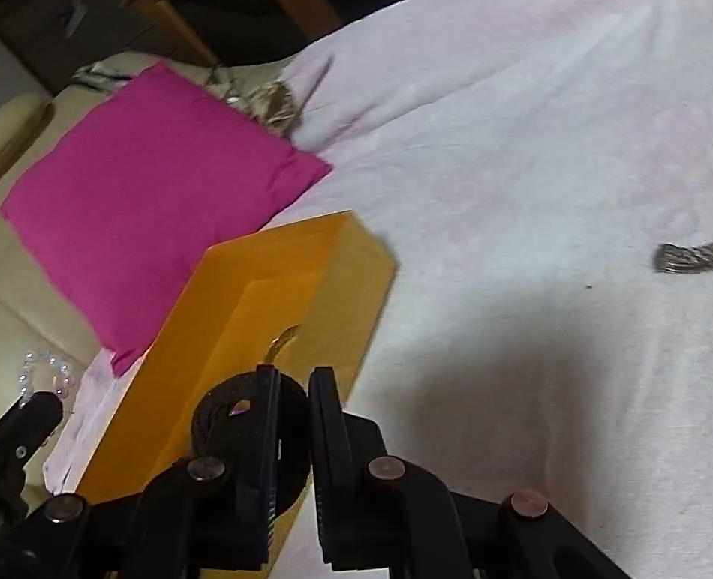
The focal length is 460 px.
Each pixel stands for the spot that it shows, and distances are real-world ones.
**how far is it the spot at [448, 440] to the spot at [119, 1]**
4.702 metres

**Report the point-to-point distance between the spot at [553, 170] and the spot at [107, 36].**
4.609 metres

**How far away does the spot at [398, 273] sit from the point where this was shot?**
0.363 metres

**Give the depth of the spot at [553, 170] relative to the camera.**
0.327 metres

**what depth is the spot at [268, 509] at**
0.074 metres

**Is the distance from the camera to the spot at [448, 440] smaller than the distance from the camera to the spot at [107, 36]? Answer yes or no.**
Yes

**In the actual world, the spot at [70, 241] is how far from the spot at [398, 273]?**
0.452 metres

